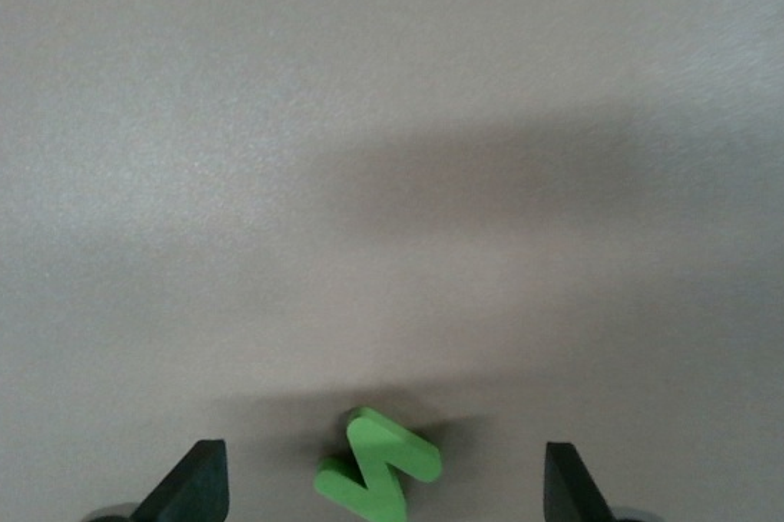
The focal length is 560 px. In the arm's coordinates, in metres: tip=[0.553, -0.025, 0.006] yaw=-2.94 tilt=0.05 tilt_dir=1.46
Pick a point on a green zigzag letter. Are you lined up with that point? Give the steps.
Green zigzag letter: at (381, 443)
Where the gripper would land: (386, 464)
Error right in the image ~ -0.002 m
Error up in the image ~ 0.007 m
Image right, in the arm's axes = (cos(yaw), sin(yaw)) = (cos(-2.94), sin(-2.94)) = (-0.980, -0.200)
Image up, in the arm's axes = (-sin(yaw), cos(yaw)) = (0.200, -0.980)
Move = error right * image right + error up * image up = -0.002 * (-0.980, -0.200) + 0.007 * (0.200, -0.980) = (0.003, -0.006) m
Target = tip + move = (0.553, -0.025) + (0.003, -0.006) = (0.556, -0.031) m
Distance to move = sqrt(0.003**2 + (-0.006)**2) = 0.007 m
Lined up (within 0.02 m)? 0.007 < 0.02, so yes
